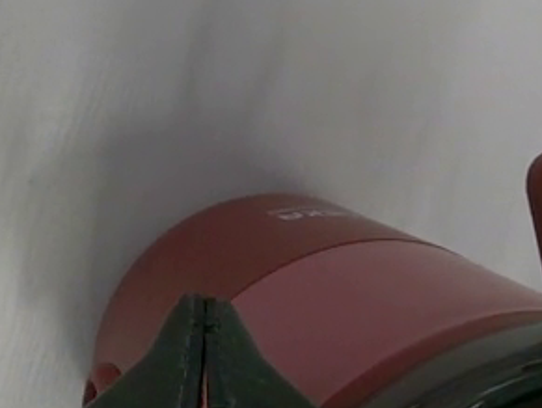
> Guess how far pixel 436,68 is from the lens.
325 mm
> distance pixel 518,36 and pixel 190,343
273 mm
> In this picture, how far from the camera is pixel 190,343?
115 mm
